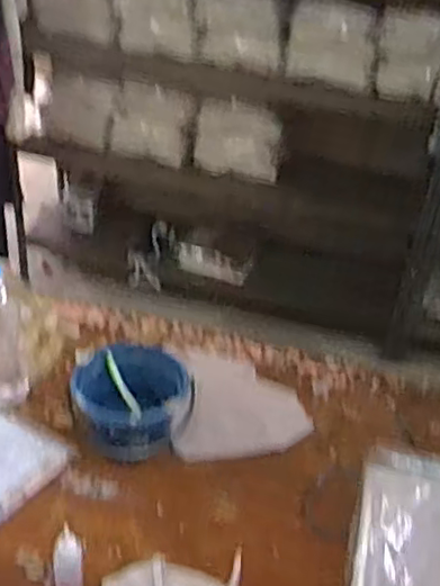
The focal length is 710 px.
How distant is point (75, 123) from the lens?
2609 millimetres

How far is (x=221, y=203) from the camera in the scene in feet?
8.515

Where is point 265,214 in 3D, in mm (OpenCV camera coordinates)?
(161, -271, 2578)

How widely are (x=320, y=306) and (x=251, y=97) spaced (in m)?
0.748

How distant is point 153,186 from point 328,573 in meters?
1.822

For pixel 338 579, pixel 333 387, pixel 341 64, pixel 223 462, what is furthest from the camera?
pixel 341 64

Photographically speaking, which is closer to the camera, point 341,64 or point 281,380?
point 281,380

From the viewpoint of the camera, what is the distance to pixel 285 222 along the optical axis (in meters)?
2.550

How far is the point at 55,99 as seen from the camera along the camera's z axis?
2.599m

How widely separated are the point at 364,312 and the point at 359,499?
1.383 metres

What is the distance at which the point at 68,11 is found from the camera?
2431mm

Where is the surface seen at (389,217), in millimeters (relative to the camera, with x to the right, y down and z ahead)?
(555, -238, 2365)

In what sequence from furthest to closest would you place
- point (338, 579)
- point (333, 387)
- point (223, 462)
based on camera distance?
point (333, 387) > point (223, 462) > point (338, 579)

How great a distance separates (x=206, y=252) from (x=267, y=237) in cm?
25.1

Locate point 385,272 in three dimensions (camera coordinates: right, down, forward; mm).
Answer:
(554, -61, 2409)

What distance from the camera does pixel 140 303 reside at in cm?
279.5

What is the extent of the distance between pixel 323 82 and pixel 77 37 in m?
0.834

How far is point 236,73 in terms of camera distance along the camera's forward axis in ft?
7.674

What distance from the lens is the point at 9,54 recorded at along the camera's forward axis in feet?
7.503

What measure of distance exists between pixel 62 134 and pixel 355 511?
194.8 cm

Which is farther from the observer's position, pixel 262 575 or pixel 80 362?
pixel 80 362

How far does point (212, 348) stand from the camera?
1.485 metres
